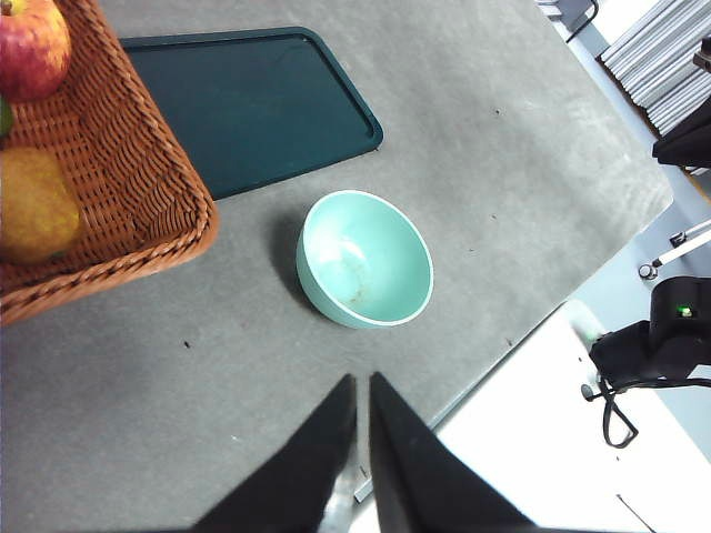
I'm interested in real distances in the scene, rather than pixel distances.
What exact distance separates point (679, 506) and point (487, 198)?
0.399 m

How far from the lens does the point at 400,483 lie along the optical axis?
7.7 cm

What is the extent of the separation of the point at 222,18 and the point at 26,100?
241 millimetres

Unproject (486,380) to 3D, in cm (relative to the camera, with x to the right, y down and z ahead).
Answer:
(11.7, 10.9, 48.6)

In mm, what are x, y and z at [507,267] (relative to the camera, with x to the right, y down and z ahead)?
(164, 0, 577)

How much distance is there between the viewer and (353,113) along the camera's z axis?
21.85 inches

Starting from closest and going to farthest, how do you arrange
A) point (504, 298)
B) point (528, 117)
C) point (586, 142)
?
point (504, 298)
point (528, 117)
point (586, 142)

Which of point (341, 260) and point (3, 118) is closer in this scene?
point (3, 118)

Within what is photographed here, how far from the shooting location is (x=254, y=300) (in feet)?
1.302

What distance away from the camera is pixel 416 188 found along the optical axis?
1.833 feet

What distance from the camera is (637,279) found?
2259 millimetres

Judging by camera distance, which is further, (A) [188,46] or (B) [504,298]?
(B) [504,298]

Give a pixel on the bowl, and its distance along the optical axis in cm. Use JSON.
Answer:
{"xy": [364, 259], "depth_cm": 47.2}

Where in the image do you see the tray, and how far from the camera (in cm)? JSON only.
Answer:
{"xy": [250, 106], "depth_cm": 48.1}

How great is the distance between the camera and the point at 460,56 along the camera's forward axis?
0.739 m

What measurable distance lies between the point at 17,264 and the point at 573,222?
63.3 centimetres

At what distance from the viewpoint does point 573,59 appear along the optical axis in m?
0.957

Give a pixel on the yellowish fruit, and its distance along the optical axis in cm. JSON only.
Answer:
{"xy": [36, 205], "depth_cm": 29.0}

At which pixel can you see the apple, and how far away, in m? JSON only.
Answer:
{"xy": [33, 47], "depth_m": 0.316}

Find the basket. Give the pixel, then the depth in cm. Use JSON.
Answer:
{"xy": [133, 178], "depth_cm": 35.8}

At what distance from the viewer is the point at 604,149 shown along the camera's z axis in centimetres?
85.0

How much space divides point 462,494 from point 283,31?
57.0 centimetres
